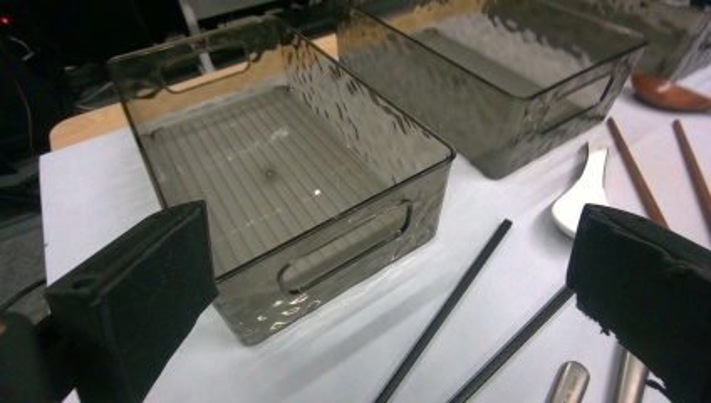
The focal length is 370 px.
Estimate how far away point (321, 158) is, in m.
0.32
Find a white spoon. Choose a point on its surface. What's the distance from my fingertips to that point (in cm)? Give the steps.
Where the fingertips would meet: at (386, 226), depth ≈ 11.4 cm
White spoon: at (586, 192), depth ≈ 27.2 cm
Ahead = object depth - fingertip depth = 27.2 - 11.4 = 15.8 cm
Right of the fingertips ≈ 16.4 cm
Down from the fingertips ≈ -1.5 cm
Straight-line distance = √(ahead² + right² + down²) = √(15.8² + 16.4² + (-1.5)²) = 22.8 cm
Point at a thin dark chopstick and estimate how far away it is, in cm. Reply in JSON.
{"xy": [416, 351], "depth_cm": 20.6}
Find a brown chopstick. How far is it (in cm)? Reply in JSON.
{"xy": [690, 158], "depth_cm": 30.3}
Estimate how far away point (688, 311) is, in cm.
6.0
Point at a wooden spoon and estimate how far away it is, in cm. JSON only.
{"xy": [659, 93], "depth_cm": 34.8}
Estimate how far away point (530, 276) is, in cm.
23.8
